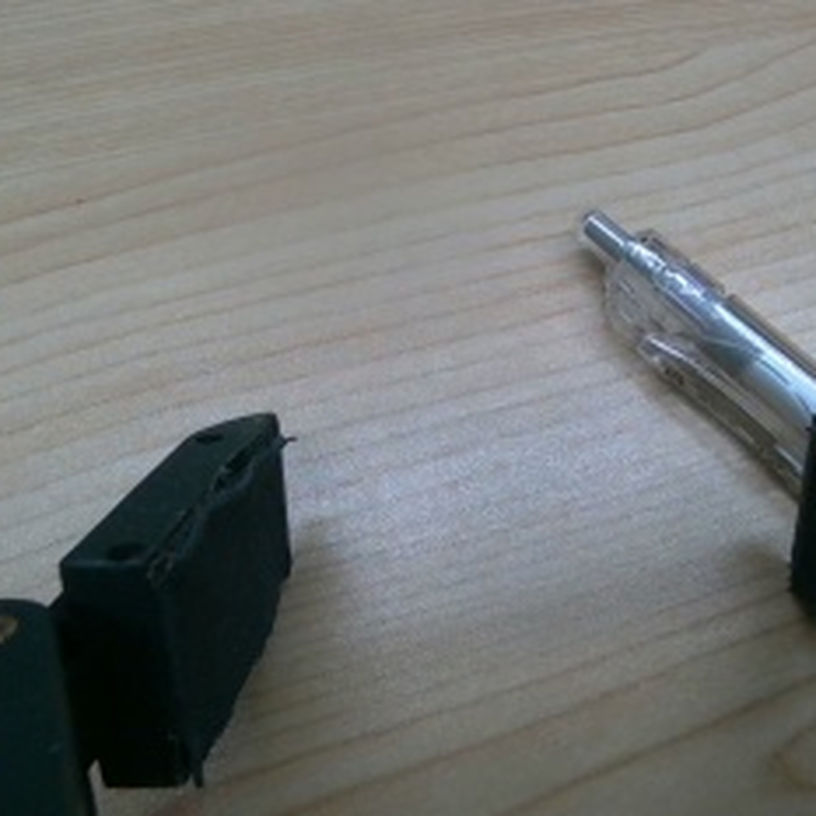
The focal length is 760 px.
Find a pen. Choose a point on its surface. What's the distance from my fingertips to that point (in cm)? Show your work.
Where the fingertips would meet: at (538, 464), depth ≈ 11.2 cm
Pen: at (719, 344), depth ≈ 11.3 cm
Forward = object depth - fingertip depth = 11.3 - 11.2 = 0.1 cm
Right of the fingertips ≈ 2.7 cm
Down from the fingertips ≈ -1.8 cm
Straight-line distance = √(forward² + right² + down²) = √(0.1² + 2.7² + (-1.8)²) = 3.2 cm
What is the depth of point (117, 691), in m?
0.065
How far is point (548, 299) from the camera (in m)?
0.128
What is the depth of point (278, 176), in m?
0.142
